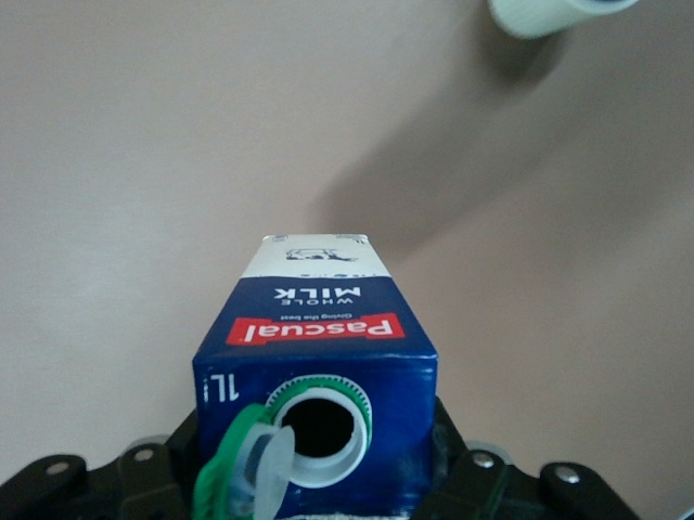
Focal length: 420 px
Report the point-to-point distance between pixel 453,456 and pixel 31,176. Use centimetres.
It comes to 39.7 centimeters.

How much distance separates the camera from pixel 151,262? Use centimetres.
It's 38.0 centimeters away.

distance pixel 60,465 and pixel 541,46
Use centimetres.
~41.5 centimeters

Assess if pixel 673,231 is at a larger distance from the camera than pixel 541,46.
yes

